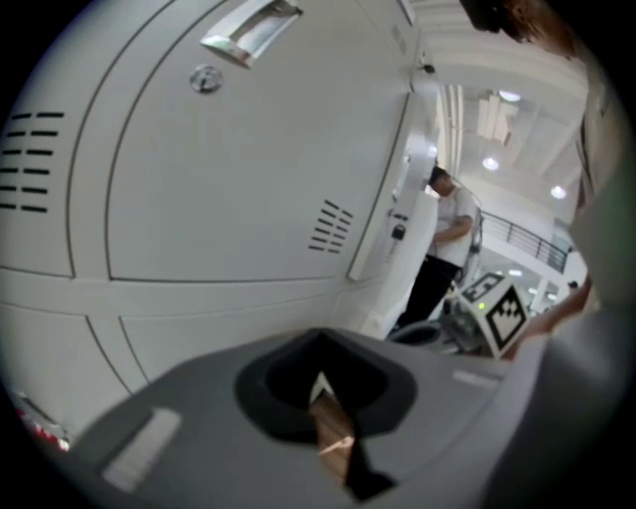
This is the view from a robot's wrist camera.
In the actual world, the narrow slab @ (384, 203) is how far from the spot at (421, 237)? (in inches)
approx 13.4 inches
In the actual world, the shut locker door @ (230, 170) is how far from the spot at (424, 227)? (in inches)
approx 22.6 inches
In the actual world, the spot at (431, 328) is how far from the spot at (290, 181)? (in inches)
approx 9.7 inches
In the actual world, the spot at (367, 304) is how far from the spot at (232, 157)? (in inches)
approx 18.9 inches
